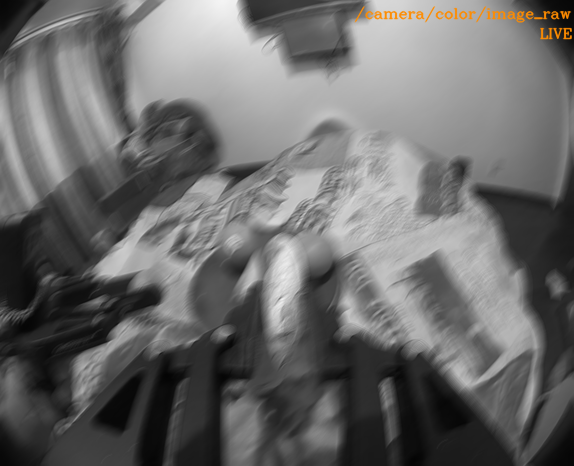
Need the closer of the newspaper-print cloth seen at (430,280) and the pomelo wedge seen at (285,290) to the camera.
pomelo wedge
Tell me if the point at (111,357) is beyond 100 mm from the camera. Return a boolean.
True
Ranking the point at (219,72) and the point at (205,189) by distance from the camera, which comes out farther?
point at (219,72)
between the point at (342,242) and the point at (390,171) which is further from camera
point at (390,171)
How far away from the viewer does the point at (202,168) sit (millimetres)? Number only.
1668
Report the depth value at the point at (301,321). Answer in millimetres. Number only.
104
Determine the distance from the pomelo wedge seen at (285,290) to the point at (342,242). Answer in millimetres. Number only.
217
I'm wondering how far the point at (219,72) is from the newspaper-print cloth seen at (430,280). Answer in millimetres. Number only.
1722
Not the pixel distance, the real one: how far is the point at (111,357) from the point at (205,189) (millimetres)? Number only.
903
